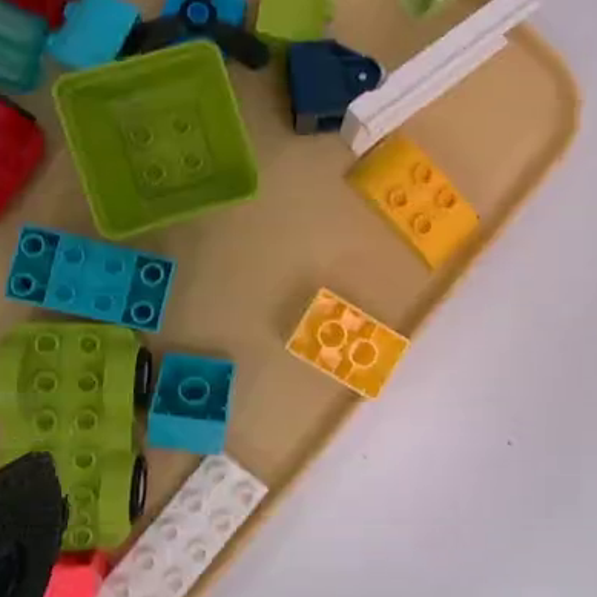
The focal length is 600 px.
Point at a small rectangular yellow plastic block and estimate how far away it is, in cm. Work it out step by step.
Pixel: (349, 346)
Edges: (302, 317), (392, 370)
Size in the image = sqrt((392 - 302)^2 + (370 - 317)^2) = 104 px
Real size: about 4.7 cm
Depth = focal length * real size / size in the image = 600 * 4.7 / 104 = 27.1 cm
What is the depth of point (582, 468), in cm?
31.4
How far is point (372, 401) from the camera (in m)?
0.294
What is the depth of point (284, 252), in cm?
28.2
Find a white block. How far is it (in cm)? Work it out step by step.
Pixel: (175, 550)
Edges: (145, 530), (200, 574)
Size in the image = sqrt((200 - 145)^2 + (574 - 530)^2) = 70 px
Real size: about 3.2 cm
Depth = focal length * real size / size in the image = 600 * 3.2 / 70 = 27.4 cm
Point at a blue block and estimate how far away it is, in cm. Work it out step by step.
Pixel: (69, 273)
Edges: (12, 259), (166, 298)
Size in the image = sqrt((166 - 12)^2 + (298 - 259)^2) = 159 px
Real size: about 6.3 cm
Depth = focal length * real size / size in the image = 600 * 6.3 / 159 = 23.8 cm
